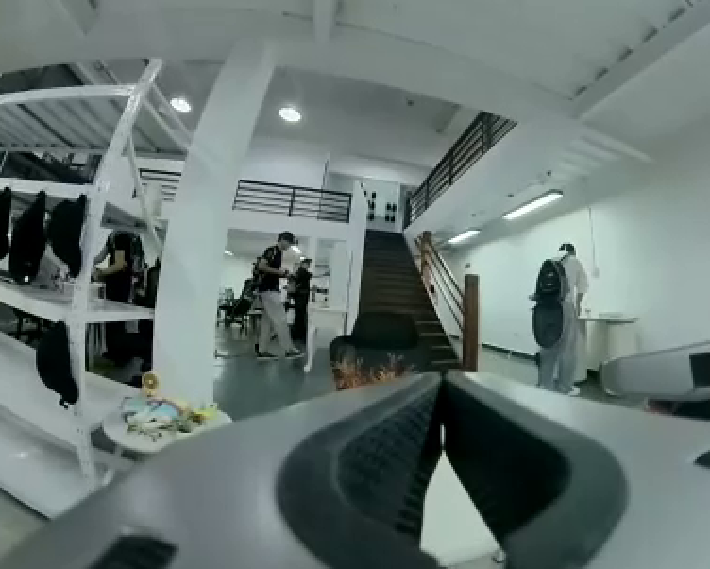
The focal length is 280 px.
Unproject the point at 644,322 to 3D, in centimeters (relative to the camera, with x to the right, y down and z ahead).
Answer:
(276.9, 51.1, 190.3)

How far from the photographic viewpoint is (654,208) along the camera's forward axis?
1.73 m

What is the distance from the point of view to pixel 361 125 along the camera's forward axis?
20.373ft

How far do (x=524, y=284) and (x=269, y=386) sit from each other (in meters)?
3.67

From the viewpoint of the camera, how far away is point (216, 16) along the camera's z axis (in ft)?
4.43

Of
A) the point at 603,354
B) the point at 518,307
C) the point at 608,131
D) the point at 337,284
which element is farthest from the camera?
the point at 337,284

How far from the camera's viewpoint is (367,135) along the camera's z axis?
20.596 feet

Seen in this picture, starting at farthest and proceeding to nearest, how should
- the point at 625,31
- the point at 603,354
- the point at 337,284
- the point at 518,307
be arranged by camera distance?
the point at 337,284 → the point at 518,307 → the point at 603,354 → the point at 625,31

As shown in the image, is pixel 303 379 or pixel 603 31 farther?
pixel 303 379

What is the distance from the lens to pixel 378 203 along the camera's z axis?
7095 millimetres

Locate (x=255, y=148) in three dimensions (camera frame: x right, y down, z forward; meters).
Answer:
(-2.458, -3.074, 6.368)

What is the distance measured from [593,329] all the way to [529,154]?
2.14 m

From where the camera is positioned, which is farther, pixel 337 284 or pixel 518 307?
pixel 337 284

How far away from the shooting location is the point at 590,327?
8.357 feet

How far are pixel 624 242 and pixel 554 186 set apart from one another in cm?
130.4

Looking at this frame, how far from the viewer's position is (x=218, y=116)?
4.359ft

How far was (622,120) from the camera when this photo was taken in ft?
4.96

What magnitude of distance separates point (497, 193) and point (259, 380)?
146.72 inches

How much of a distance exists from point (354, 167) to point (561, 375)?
21.727 ft

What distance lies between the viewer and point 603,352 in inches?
92.52

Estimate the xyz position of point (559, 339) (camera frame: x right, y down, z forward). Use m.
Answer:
(1.854, 0.585, 2.214)

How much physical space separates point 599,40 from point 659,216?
6.171 ft

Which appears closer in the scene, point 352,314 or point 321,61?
point 321,61
